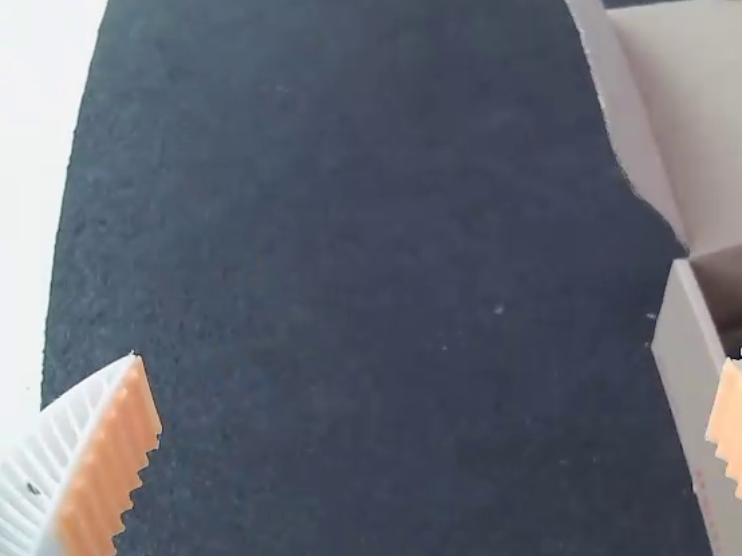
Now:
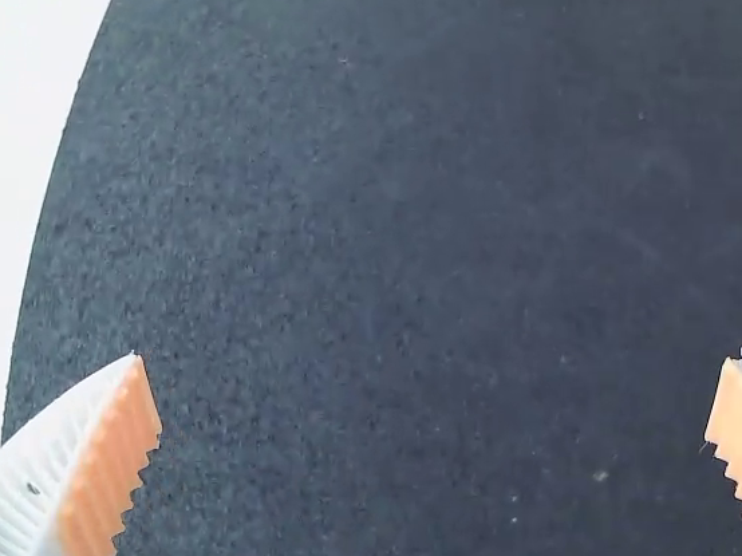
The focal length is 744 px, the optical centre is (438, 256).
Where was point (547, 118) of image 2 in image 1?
[428, 102]
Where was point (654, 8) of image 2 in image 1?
[498, 22]
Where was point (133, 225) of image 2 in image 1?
[139, 215]
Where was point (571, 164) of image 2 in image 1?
[448, 127]
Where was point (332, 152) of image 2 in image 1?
[282, 145]
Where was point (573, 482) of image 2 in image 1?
[481, 316]
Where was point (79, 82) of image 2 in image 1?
[76, 130]
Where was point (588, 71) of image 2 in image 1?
[454, 69]
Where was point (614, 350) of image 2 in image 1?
[494, 231]
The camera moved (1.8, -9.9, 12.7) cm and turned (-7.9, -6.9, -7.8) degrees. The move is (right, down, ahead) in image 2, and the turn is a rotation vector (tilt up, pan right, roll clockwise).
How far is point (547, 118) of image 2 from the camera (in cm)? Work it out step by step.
Match in image 1: (428, 102)
Lens distortion: small
Corrected for the turn = (428, 102) rotated by (7.9, 6.9, 7.8) degrees = (548, -4)
Disparity in y = -4 - 118 = -122 px
Pixels from centre = -4 - 256 = -260 px
Depth = (focal length × move down - pixels from centre × move ahead) / disparity = (744 × (-9.9) - (-260) × 12.7) / (-122) = (-7365.6 - (-3302)) / (-122) = -4063.6 / (-122) = 33.3 cm
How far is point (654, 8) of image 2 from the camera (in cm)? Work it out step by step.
Match in image 1: (498, 22)
Lens distortion: too large to triangulate
Depth by eye ≈ 35.1 cm
